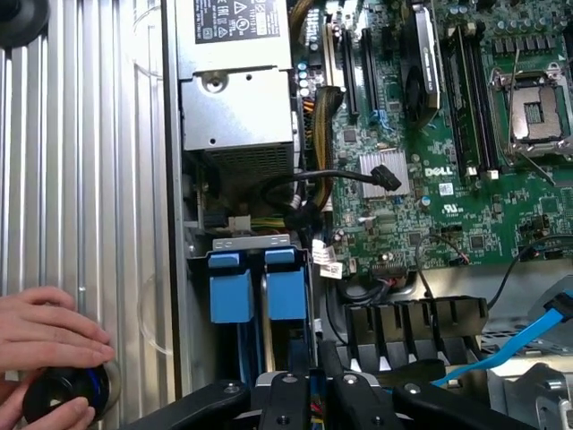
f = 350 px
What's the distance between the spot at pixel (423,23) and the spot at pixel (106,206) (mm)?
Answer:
About 353 millimeters
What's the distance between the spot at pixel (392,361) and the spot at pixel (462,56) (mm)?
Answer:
About 282 millimeters
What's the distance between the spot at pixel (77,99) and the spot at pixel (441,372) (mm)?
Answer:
About 440 millimeters
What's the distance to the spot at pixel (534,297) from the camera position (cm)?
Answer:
About 34.4 centimeters
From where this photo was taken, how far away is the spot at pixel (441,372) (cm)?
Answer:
About 21.5 centimeters
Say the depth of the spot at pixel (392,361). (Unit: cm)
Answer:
About 24.9 centimeters
